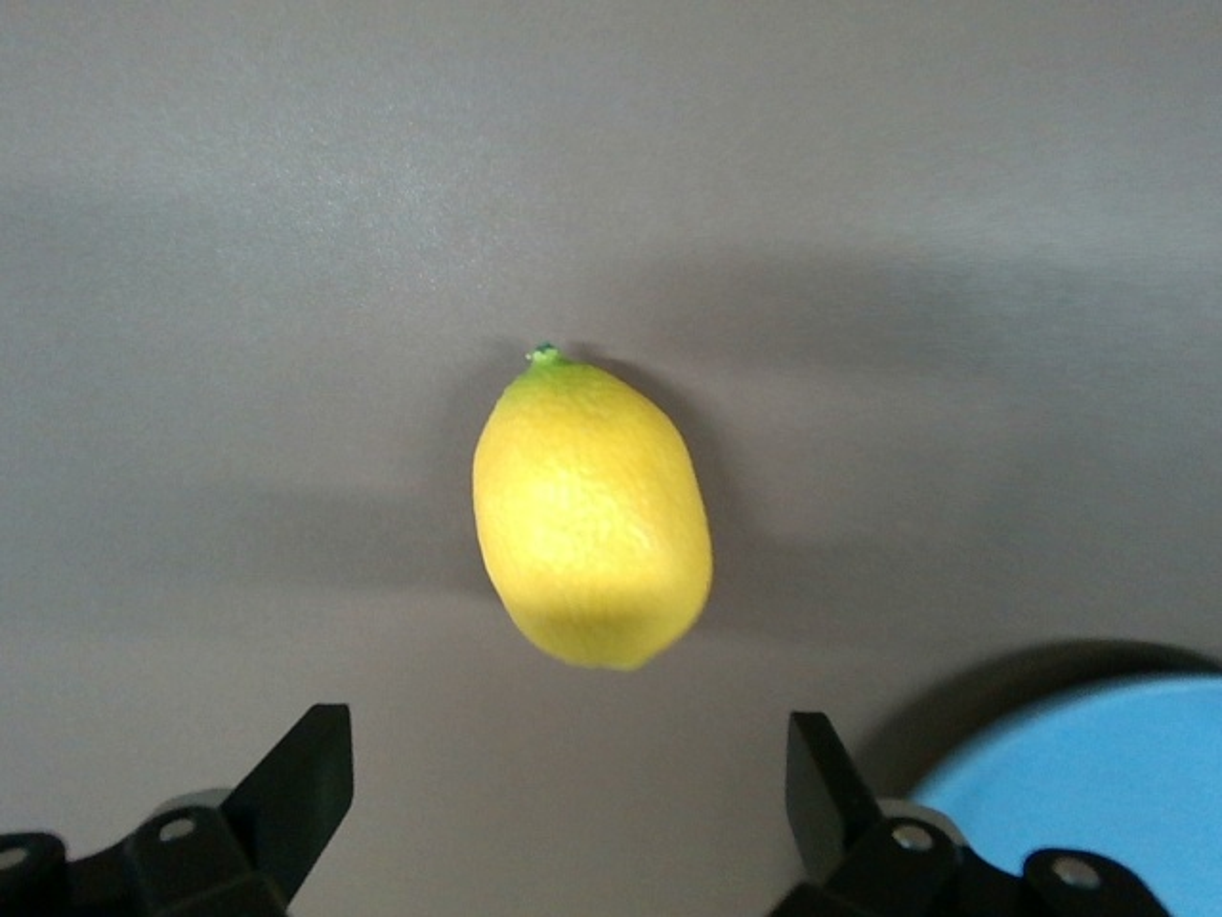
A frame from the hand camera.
Along the viewing direction, how far away is the lemon seen at (594, 518), in cm? approx. 18.2 cm
The lemon seen at (594, 518) less wide than 10 cm? Yes or no? yes
